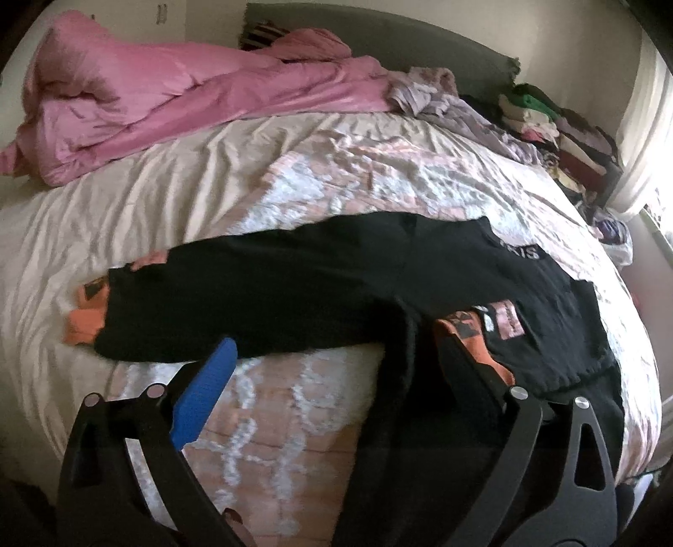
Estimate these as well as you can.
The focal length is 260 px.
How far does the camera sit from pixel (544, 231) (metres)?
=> 0.416m
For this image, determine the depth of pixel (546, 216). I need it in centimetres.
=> 48.9cm
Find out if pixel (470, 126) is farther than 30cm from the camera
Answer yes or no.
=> yes
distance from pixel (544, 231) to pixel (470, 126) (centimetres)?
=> 57.9cm
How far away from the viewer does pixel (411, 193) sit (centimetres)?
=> 38.3cm
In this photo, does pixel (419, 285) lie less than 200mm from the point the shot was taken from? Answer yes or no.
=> no
